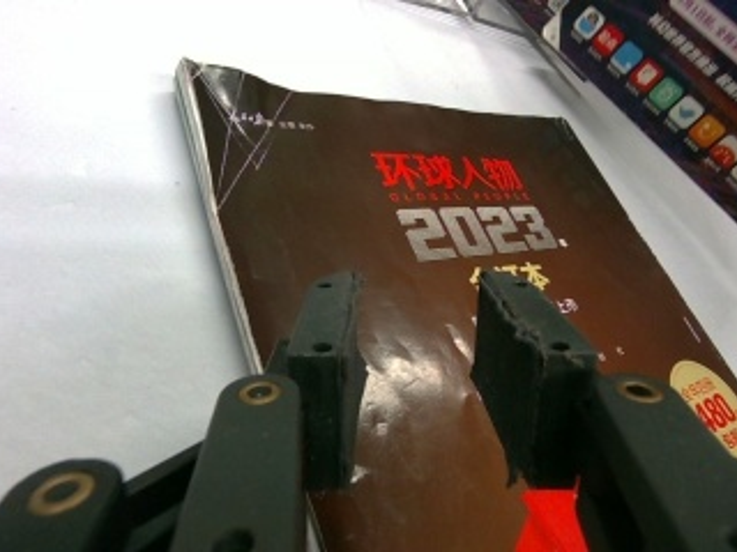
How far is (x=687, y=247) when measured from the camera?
28.4 cm

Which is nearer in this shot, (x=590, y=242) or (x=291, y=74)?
(x=291, y=74)

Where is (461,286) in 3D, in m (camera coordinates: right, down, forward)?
(0.033, 0.004, 0.178)

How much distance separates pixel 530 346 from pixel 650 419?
19 mm

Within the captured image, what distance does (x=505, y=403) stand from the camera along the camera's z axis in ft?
0.278

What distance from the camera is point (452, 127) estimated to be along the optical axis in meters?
0.231

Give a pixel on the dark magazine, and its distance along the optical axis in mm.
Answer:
(443, 219), 193 mm

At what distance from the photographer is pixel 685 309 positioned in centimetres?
23.4

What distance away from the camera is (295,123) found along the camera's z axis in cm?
18.5

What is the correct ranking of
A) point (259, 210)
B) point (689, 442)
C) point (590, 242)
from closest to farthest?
point (689, 442), point (259, 210), point (590, 242)

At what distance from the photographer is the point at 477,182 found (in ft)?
0.707

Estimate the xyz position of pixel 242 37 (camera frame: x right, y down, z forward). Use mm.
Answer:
(-52, -99, 207)

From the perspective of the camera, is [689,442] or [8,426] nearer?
[689,442]

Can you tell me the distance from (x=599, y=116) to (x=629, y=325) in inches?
7.07

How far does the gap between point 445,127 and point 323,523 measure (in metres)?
0.175

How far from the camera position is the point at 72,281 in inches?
4.94

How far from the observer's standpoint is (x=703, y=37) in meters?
0.268

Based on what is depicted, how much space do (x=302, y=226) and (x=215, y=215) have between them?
28mm
